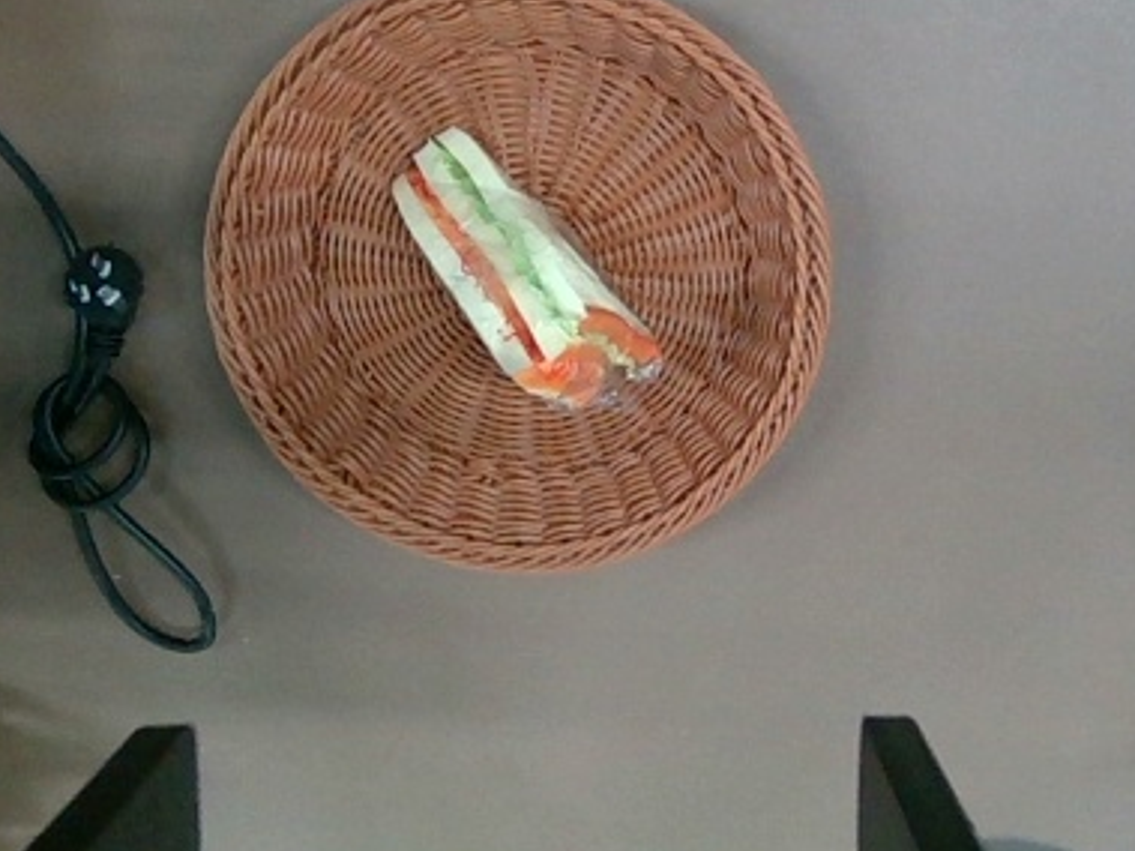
By true physical size, the smaller of the sandwich @ (516, 271) and the round reddish-brown basket @ (327, 355) is the sandwich.
If the sandwich @ (516, 271) were picked up and set down at the round reddish-brown basket @ (327, 355), it would have traveled across the image to the left.
